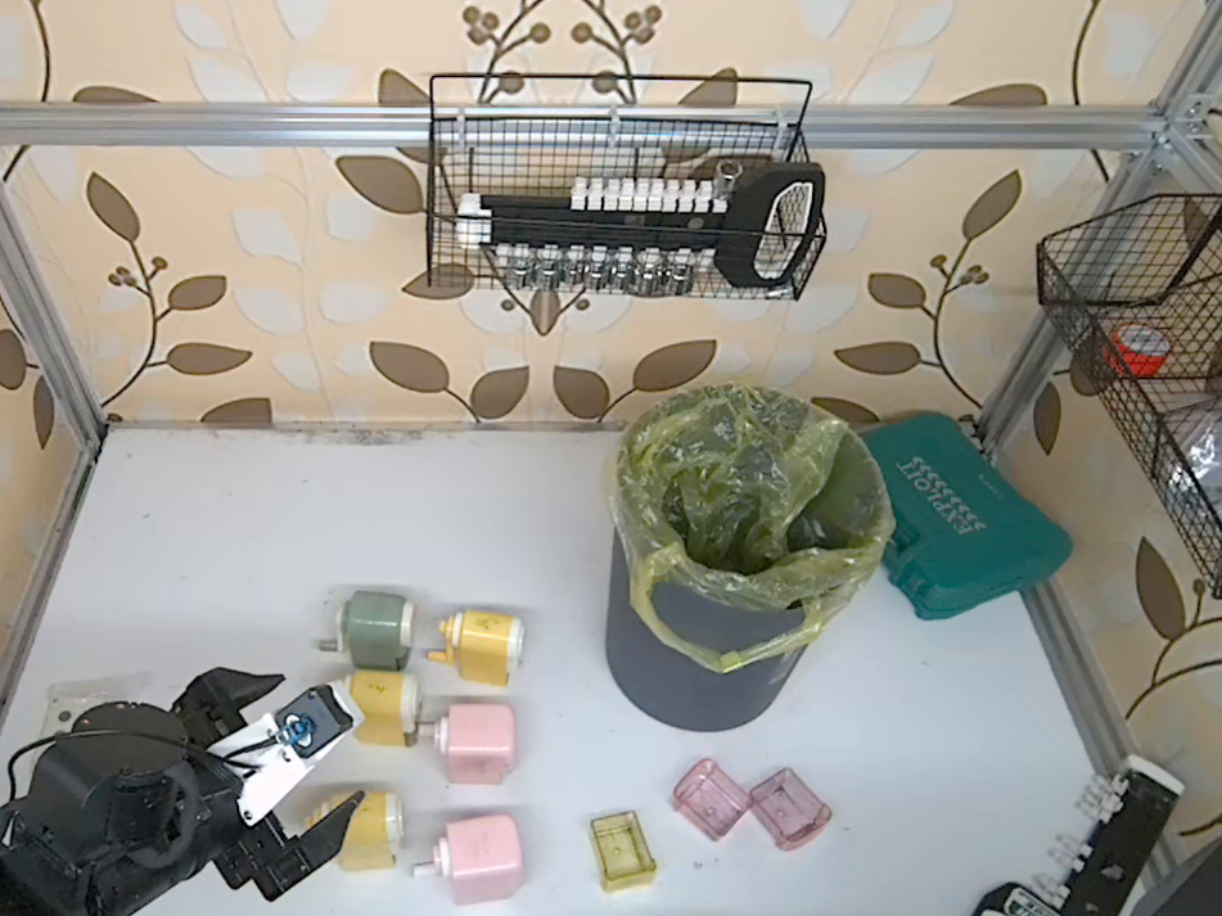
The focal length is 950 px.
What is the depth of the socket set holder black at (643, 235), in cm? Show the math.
Physical span ≈ 11.3 cm
Edges: (640, 176), (646, 294)
Span in pixels = √((646 − 640)² + (294 − 176)²) = 118 px
Depth = focal length × physical span / span in pixels = 950 × 11.3 / 118 = 91.0 cm
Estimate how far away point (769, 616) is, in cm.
76.3
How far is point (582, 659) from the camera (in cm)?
101.2
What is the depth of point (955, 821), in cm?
90.3
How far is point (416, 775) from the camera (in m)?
0.938
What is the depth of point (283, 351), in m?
1.169
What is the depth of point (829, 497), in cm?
83.9
